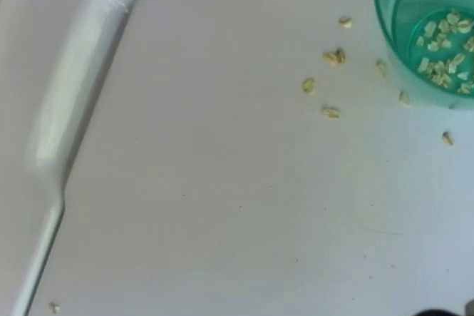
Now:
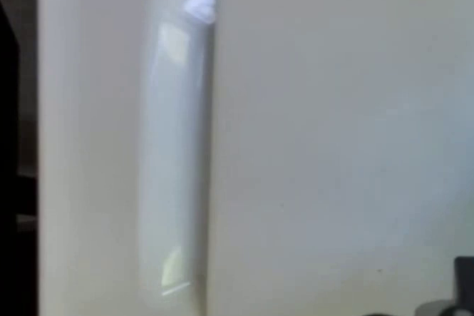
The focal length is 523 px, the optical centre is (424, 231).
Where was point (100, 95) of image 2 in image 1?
[30, 27]
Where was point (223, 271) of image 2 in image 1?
[81, 162]
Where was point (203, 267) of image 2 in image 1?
[69, 156]
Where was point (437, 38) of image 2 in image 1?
[250, 75]
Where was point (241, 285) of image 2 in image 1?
[91, 175]
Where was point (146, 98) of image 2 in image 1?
[61, 41]
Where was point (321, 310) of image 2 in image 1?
[138, 205]
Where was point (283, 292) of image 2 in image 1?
[117, 187]
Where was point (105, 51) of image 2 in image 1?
[41, 1]
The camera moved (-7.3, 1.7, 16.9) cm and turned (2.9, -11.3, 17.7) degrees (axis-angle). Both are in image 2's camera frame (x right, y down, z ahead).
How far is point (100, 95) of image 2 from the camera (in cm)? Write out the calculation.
Match in image 1: (30, 27)
Lens distortion: small
With the camera's turn undone = (30, 27) rotated by (-2.9, 11.3, -17.7) degrees = (143, 176)
Shift in y = 176 − 95 = 81 px
Pixels from centre = 176 − 231 = -55 px
Depth = (focal length × move down − pixels from centre × move ahead) ÷ shift = (523 × 1.7 − (-55) × 16.9) ÷ 81 = (889.1 − (-929.5)) ÷ 81 = 1818.6 ÷ 81 = 22.5 cm
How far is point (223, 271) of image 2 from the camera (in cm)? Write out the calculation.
Match in image 1: (81, 162)
Lens distortion: small
With the camera's turn undone = (81, 162) rotated by (-2.9, 11.3, -17.7) degrees = (212, 276)
Shift in x = 212 − 223 = -11 px
Pixels from centre = 212 − 424 = -212 px
Depth = (focal length × move right − pixels from centre × move ahead) ÷ shift = (523 × (-7.3) − (-212) × 16.9) ÷ (-11) = (-3817.9 − (-3582.8)) ÷ (-11) = -235.1 ÷ (-11) = 21.4 cm
